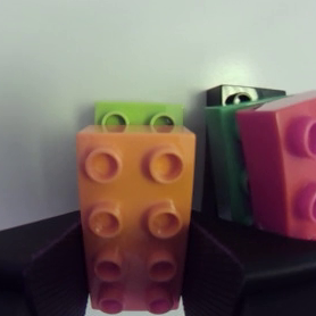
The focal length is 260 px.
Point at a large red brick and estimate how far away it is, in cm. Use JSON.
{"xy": [302, 168], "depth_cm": 5.1}
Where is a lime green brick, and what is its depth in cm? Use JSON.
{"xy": [140, 117], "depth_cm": 9.2}
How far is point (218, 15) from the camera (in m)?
0.108
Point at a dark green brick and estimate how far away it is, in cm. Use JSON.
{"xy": [223, 168], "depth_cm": 7.9}
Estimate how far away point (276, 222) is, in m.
0.058
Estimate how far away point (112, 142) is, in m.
0.073
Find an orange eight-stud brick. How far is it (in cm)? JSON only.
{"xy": [131, 219], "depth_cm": 7.7}
